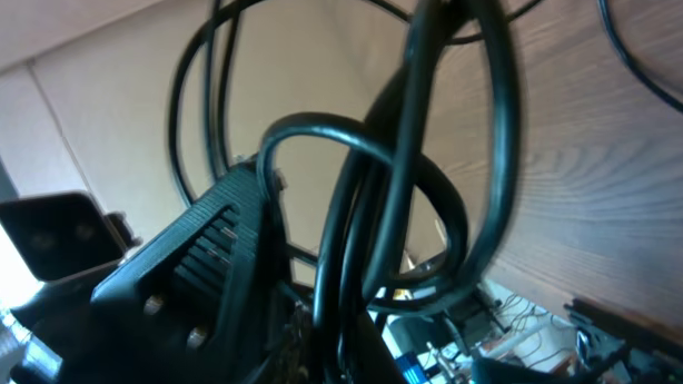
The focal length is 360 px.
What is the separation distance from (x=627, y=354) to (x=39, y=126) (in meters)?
1.115

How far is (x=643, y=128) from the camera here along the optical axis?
10.03 inches

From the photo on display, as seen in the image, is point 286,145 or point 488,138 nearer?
point 488,138

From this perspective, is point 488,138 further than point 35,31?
No

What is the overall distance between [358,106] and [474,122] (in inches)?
16.61

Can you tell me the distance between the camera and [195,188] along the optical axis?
832mm

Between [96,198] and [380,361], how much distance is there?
94.5 centimetres

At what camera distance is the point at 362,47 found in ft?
2.507

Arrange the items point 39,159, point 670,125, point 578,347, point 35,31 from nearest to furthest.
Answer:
point 670,125, point 578,347, point 35,31, point 39,159

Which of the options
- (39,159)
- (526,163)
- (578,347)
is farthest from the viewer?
(39,159)

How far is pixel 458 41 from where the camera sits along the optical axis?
41.1 cm

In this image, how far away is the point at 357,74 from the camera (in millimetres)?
857

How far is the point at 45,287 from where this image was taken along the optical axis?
14.6cm

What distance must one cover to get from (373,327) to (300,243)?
0.786 metres

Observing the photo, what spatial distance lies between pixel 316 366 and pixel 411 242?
83.7cm

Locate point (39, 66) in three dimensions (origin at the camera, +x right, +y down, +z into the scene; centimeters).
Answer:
(-68.3, -28.4, 81.3)

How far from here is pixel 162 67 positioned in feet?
2.709

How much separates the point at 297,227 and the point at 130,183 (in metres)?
0.395

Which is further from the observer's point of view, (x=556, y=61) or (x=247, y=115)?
(x=247, y=115)

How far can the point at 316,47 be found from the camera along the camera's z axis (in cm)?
84.8

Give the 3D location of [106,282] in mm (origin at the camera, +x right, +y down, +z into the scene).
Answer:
(-90, 35, 138)

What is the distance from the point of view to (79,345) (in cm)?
12.2

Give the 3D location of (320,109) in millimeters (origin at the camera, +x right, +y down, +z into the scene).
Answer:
(-49, -194, 852)
